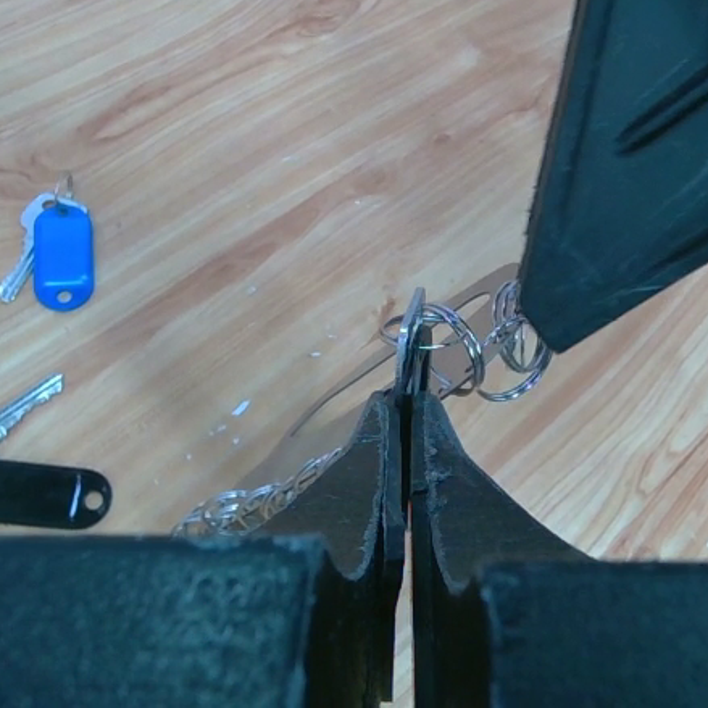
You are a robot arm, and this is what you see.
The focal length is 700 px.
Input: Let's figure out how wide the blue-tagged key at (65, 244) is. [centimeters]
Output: 2.2 cm.
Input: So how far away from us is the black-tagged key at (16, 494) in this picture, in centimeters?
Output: 24.1 cm.
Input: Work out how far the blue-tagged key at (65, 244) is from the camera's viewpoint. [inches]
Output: 11.3 in.
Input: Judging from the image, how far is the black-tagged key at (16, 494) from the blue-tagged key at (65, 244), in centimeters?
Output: 10.3 cm.
